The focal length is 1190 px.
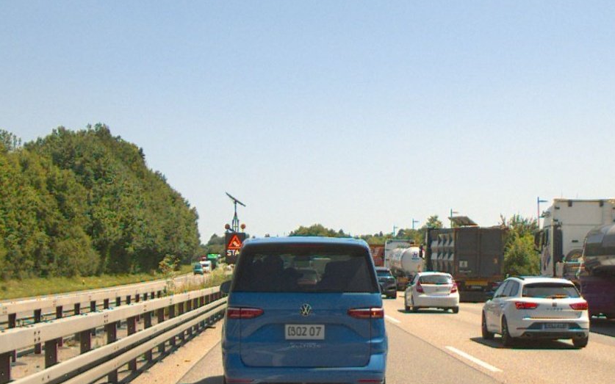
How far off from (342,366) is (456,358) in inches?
326

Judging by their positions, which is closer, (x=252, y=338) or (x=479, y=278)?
(x=252, y=338)

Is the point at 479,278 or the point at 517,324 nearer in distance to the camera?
the point at 517,324

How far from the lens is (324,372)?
12608 mm

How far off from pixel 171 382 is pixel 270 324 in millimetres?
3917

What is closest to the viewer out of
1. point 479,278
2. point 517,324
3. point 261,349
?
point 261,349

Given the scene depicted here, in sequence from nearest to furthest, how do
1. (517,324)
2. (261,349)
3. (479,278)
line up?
(261,349) → (517,324) → (479,278)

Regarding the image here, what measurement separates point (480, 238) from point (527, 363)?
40066mm

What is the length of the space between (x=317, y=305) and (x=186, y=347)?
11.1 metres

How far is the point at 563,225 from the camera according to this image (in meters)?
40.2

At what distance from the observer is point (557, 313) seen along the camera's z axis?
23.7m

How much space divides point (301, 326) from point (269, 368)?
558 millimetres

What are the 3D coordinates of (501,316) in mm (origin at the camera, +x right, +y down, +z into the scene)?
(4171, 2545, 25304)

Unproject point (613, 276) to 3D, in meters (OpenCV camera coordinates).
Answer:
(9.22, 2.41, 35.44)

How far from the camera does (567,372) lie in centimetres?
1793

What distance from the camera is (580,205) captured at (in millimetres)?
40386

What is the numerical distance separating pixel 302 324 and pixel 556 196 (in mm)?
28672

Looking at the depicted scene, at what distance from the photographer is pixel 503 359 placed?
67.5 feet

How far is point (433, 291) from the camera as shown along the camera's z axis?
43837 mm

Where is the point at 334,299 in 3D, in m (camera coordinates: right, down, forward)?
(0.29, 1.10, 12.75)

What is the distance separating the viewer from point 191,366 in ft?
61.8

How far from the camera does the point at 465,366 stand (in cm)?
1894
